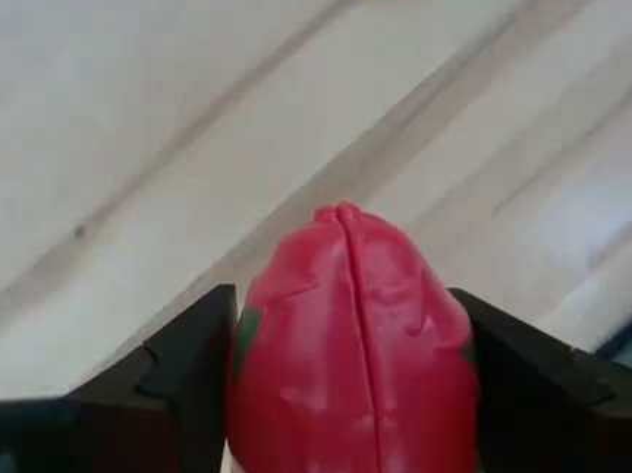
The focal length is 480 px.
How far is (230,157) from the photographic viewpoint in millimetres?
182

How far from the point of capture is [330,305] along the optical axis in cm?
8.0

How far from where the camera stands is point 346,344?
78 mm

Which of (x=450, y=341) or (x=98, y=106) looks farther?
(x=98, y=106)

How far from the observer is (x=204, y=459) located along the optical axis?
7.6 cm

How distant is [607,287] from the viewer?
0.830ft

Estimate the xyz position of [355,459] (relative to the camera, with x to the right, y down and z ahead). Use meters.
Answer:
(0.006, 0.034, 0.073)

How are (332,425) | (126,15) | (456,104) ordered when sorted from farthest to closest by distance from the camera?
(456,104)
(126,15)
(332,425)

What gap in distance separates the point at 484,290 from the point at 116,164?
175mm

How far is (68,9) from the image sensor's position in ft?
0.504

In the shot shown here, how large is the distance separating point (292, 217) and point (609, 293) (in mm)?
180

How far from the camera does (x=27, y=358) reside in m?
0.185

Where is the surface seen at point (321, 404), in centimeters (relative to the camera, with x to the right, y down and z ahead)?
(0.1, 2.6, 7.4)

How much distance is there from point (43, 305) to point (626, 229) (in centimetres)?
27.4

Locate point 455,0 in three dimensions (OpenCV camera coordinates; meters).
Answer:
(0.055, -0.093, 0.186)

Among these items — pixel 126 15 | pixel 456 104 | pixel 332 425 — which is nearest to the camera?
pixel 332 425

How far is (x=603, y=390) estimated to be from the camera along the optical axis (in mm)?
62

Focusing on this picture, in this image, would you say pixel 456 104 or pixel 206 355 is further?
pixel 456 104

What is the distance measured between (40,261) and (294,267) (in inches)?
5.27

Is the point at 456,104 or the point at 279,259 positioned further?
the point at 456,104

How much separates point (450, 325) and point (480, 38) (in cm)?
15.2

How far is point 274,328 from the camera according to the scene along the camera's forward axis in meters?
0.080

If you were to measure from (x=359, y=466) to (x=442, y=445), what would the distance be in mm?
15
